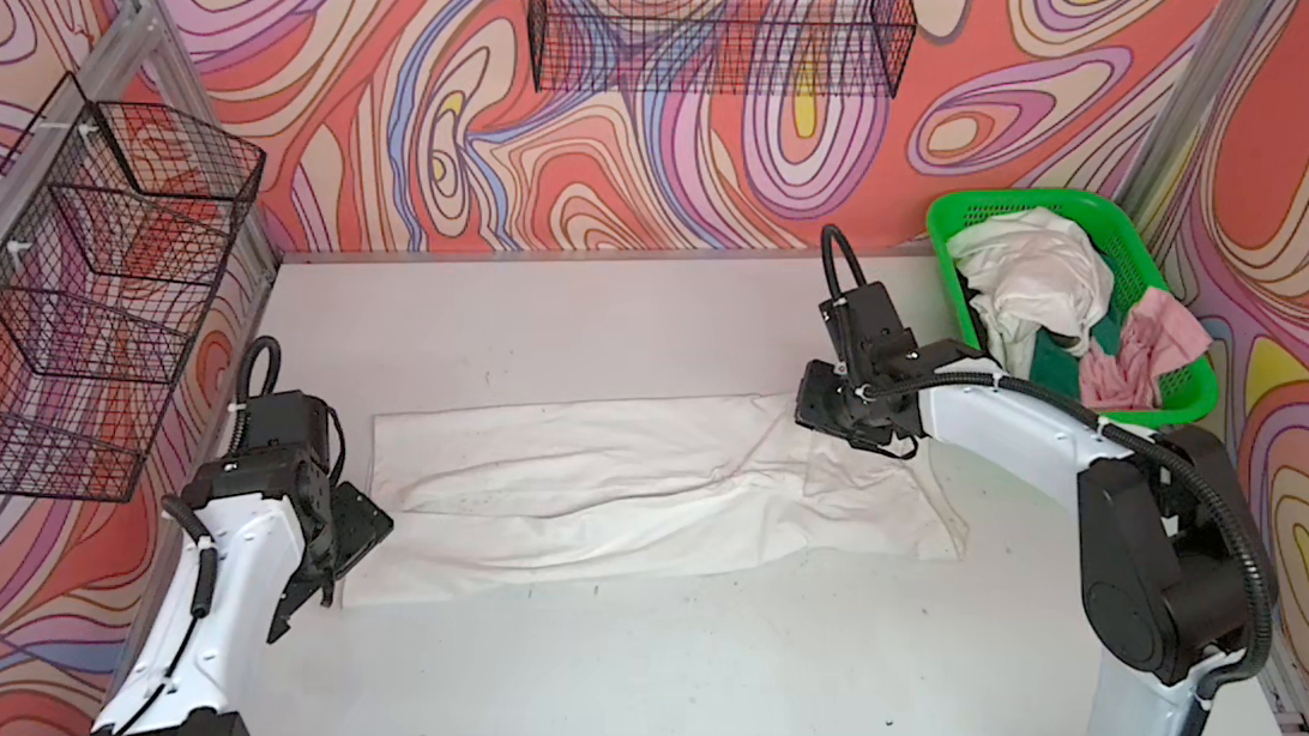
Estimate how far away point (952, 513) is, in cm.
97.6
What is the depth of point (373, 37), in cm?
103.1
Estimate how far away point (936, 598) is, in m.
0.93
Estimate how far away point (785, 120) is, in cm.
113.7
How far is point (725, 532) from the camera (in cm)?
95.2
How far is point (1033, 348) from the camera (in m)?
1.02
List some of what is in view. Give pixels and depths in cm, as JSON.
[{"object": "white cloth in basket", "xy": [1023, 272], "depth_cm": 106.4}, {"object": "pink cloth in basket", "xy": [1158, 335], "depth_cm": 103.8}]
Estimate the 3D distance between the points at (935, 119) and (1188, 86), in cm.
29.6
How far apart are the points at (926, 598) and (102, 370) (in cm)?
82.2
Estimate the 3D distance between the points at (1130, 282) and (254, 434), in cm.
103.2
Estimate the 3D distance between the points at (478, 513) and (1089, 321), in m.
0.74
